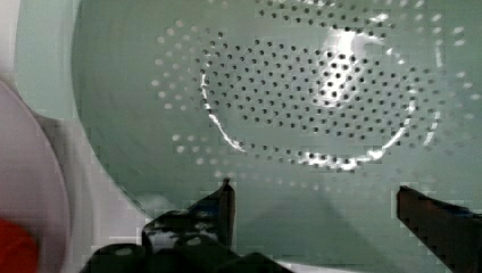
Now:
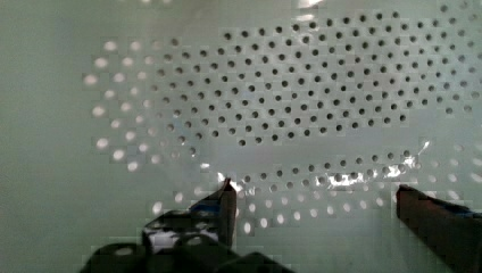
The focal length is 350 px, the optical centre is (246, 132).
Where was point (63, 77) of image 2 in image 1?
out of view
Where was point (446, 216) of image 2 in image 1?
on the gripper
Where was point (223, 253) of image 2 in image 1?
on the gripper
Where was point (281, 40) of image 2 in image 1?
out of view
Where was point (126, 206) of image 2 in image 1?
out of view
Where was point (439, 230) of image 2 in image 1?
on the gripper
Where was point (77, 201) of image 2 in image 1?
out of view
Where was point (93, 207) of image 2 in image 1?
out of view
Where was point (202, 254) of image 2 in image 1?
on the gripper
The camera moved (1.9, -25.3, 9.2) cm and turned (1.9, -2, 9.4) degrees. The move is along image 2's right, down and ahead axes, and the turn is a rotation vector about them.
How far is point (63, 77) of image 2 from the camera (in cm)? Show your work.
In image 1: out of view, so can't triangulate
Estimated depth ≈ 17.1 cm
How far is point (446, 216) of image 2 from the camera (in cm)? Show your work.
In image 1: it moves with the camera, so can't triangulate
Estimated depth ≈ 13.3 cm
